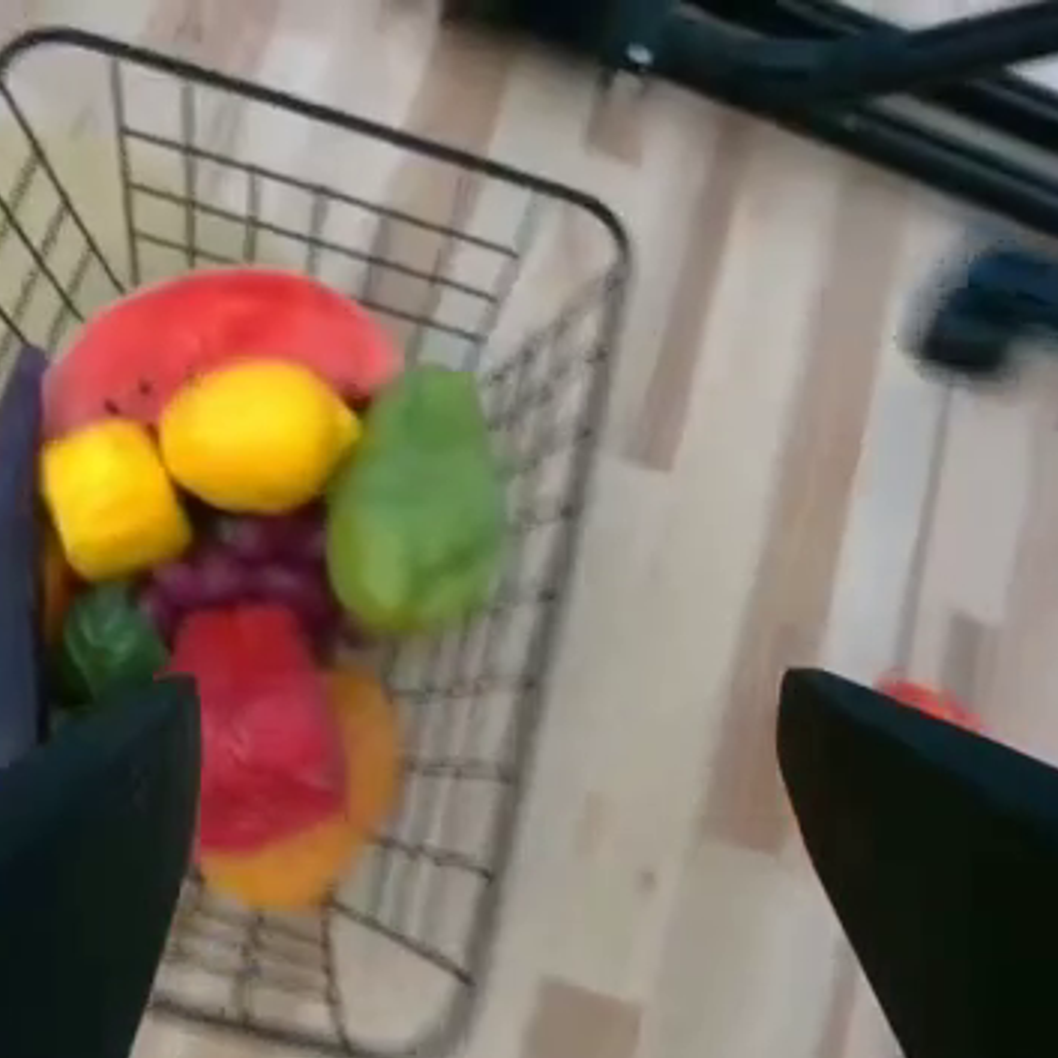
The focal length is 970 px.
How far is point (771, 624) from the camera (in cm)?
44.3
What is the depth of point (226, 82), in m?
0.31
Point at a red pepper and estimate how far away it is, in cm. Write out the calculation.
Position in the image: (268, 735)
Edge pixels: (241, 607), (276, 838)
Apparent size = √((276 - 241)² + (838 - 607)²) = 234 px
Physical size ≈ 7.5 cm
Depth = focal length · physical size / apparent size = 970 · 7.5 / 234 = 31.1 cm
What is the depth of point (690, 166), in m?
0.50
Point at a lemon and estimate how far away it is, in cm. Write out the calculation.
Position in the image: (256, 421)
Edge pixels: (186, 386), (326, 485)
Apparent size = √((326 - 186)² + (485 - 386)²) = 171 px
Physical size ≈ 5.9 cm
Depth = focal length · physical size / apparent size = 970 · 5.9 / 171 = 33.5 cm
